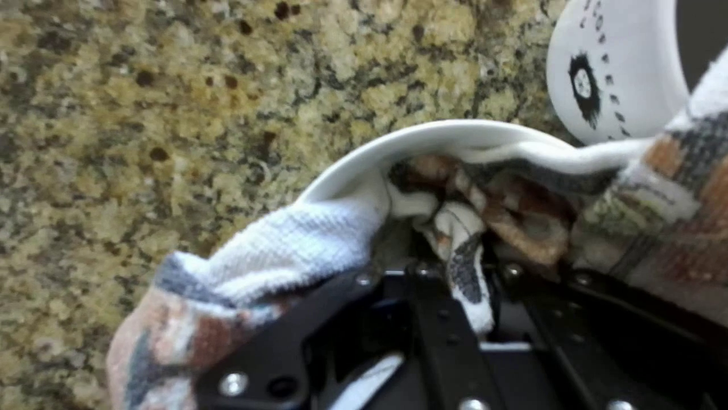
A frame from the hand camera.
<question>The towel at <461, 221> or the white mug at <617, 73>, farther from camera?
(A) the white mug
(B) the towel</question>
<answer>(B) the towel</answer>
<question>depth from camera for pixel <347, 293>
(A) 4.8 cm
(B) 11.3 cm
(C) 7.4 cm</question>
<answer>(B) 11.3 cm</answer>
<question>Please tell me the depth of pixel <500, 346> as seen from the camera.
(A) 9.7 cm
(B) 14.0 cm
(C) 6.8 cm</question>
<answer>(A) 9.7 cm</answer>
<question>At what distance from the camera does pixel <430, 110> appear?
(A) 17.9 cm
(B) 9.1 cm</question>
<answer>(A) 17.9 cm</answer>
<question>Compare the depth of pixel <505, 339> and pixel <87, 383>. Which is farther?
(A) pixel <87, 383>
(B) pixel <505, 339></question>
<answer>(A) pixel <87, 383></answer>
